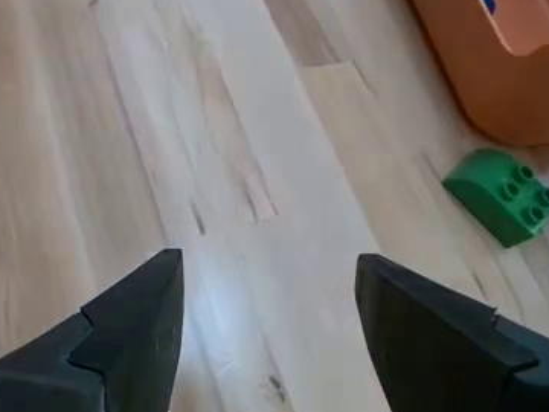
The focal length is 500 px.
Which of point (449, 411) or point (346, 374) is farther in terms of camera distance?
point (346, 374)

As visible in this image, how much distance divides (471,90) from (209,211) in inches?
6.51

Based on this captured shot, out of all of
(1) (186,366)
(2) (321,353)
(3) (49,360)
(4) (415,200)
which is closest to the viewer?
(3) (49,360)

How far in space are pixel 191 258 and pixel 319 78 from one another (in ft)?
0.42

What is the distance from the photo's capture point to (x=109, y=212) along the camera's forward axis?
207mm

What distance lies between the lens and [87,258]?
7.75 inches

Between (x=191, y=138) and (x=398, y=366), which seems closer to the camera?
(x=398, y=366)

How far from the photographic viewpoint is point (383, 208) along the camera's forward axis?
10.04 inches

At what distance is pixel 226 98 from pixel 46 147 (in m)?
0.09

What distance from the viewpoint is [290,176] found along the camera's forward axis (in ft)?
0.80

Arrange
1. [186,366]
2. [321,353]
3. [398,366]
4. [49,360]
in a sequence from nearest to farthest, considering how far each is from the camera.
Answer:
1. [49,360]
2. [398,366]
3. [186,366]
4. [321,353]

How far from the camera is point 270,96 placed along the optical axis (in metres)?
0.26

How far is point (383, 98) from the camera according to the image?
0.29 metres

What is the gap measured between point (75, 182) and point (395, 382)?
164 mm

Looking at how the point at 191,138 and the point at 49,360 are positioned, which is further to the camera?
the point at 191,138

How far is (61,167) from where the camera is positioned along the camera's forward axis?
0.21 m

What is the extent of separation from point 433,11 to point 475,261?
0.492 feet

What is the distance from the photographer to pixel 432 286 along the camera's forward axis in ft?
0.29

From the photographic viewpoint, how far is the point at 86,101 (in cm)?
22.4

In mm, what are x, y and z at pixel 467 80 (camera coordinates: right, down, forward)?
(107, -71, 286)

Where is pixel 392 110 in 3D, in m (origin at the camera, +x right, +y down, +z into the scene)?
(0.065, -0.054, 0.284)

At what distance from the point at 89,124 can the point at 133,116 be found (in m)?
0.02

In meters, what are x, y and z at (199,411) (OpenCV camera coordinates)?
(-0.029, 0.078, 0.189)
